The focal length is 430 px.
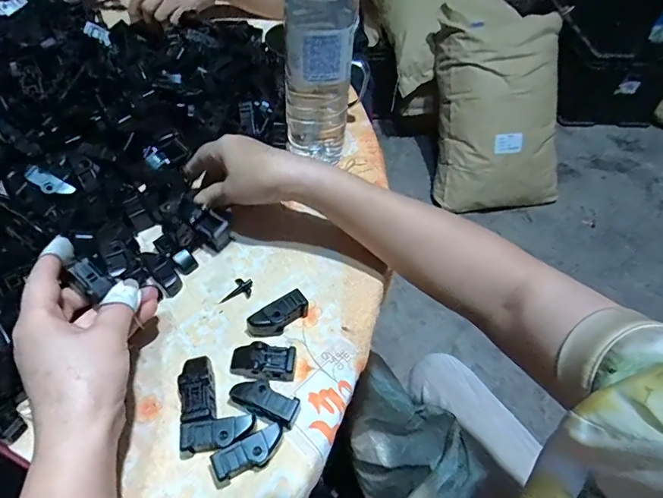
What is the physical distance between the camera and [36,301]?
25.7cm

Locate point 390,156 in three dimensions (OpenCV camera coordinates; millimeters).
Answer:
(258, -407, 1889)

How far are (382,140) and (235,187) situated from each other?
1623mm

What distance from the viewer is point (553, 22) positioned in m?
1.39

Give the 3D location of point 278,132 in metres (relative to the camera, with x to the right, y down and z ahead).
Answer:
(-0.056, -0.124, 0.460)

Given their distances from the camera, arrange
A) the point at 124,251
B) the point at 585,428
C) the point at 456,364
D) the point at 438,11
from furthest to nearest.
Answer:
the point at 438,11 > the point at 456,364 > the point at 124,251 > the point at 585,428

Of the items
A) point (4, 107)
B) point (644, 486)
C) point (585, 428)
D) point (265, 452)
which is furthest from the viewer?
point (4, 107)

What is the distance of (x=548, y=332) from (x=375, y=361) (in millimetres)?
318

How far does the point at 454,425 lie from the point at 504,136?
1169mm

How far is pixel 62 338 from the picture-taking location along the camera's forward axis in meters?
0.24

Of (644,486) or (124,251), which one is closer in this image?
(644,486)

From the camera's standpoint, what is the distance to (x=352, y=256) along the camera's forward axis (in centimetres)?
41.5

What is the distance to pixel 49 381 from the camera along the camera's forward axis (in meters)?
0.23

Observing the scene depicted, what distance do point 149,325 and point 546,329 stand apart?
31.3 cm

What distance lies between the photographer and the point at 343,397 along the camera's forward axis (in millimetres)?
326

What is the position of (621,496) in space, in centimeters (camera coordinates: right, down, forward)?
(16.2, 13.8, 24.1)

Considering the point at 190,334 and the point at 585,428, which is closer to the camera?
the point at 585,428

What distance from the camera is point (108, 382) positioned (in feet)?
0.79

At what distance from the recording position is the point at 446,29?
1.43 m

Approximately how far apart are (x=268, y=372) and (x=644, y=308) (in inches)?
68.05

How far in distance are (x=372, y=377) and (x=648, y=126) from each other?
2365 mm

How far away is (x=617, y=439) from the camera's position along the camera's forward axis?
0.778ft

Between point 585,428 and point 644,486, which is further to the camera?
point 585,428
